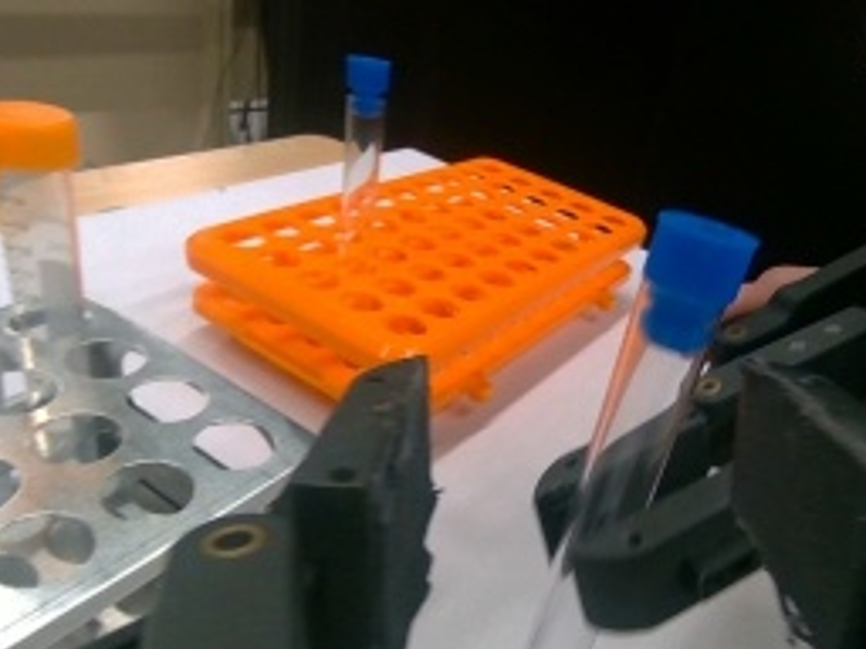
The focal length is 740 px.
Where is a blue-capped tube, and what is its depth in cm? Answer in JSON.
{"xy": [701, 251], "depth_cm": 11.0}
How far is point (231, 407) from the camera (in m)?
0.18
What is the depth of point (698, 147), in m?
1.08
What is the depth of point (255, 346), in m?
0.31
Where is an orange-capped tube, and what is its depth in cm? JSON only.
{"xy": [35, 126], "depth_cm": 16.4}
